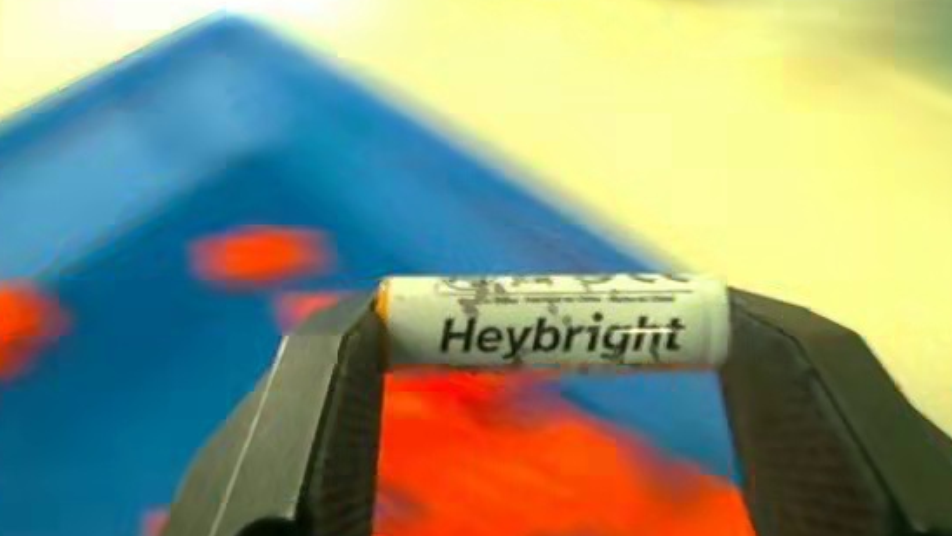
real length of the battery, in inches? Answer in JSON.
=> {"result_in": 1.7}
Give your best guess for how wide the battery is. (in inches) Answer in JSON.
=> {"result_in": 0.5}
Tell me the distance from the viewpoint to the battery. (in inches) Answer in JSON.
=> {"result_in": 3.5}
